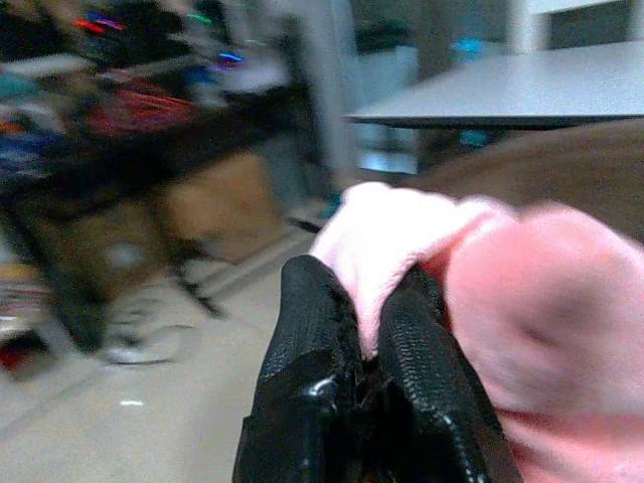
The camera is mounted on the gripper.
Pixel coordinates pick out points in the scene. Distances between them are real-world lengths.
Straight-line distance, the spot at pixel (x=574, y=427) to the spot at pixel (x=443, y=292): 3.1 cm.
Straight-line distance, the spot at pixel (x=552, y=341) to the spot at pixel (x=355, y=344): 3.1 cm.
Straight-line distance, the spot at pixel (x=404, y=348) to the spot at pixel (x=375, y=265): 2.1 cm.
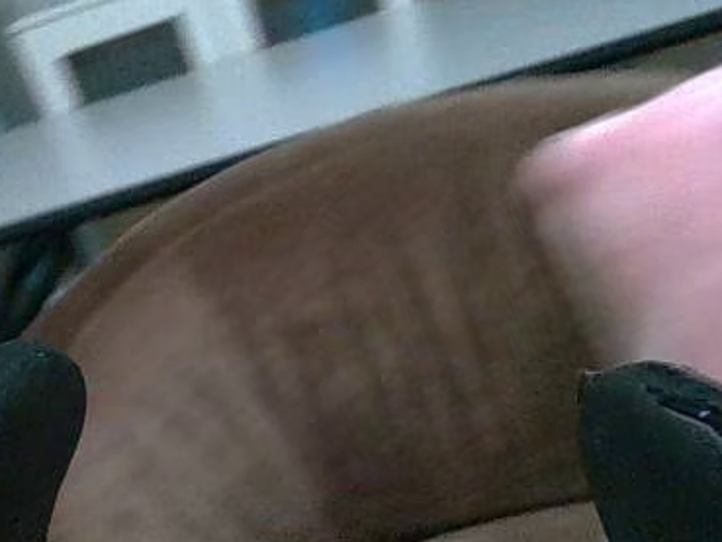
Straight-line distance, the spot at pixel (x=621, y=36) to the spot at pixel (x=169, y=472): 64.8 cm.
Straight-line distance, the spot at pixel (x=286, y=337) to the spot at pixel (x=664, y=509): 63.4 cm.
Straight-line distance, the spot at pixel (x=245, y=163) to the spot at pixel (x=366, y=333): 21.7 cm.
